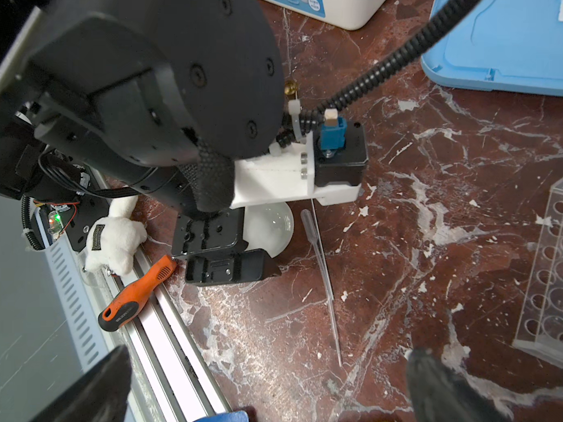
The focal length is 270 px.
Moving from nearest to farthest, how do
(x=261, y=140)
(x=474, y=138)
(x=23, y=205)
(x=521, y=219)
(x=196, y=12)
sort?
(x=196, y=12) → (x=261, y=140) → (x=521, y=219) → (x=474, y=138) → (x=23, y=205)

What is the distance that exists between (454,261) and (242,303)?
0.204m

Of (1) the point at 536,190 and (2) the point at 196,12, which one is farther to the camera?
(1) the point at 536,190

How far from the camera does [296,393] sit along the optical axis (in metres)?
0.256

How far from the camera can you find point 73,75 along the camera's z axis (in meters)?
0.088

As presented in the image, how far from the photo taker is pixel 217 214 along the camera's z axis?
197mm

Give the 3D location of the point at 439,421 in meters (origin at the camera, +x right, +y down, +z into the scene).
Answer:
(0.044, 0.055, 0.082)

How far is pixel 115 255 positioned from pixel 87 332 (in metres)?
0.105

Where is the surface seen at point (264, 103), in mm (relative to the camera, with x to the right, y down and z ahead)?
(-7, -41, 111)

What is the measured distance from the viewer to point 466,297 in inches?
9.62

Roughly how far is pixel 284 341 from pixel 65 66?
258 mm

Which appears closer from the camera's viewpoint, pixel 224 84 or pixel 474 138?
pixel 224 84

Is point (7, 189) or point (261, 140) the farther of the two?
point (7, 189)

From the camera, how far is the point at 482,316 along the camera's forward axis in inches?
9.37

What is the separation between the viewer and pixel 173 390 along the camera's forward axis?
0.938 ft

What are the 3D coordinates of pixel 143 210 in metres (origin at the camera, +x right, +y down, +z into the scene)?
(-0.192, -0.001, 0.369)

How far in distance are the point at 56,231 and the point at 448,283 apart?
0.514 metres

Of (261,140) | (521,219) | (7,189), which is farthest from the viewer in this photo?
(7,189)

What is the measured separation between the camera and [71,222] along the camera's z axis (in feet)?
1.281

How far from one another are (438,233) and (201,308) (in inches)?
9.87

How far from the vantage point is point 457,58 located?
0.996 feet

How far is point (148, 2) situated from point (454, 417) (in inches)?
5.10

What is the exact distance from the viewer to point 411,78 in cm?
31.8
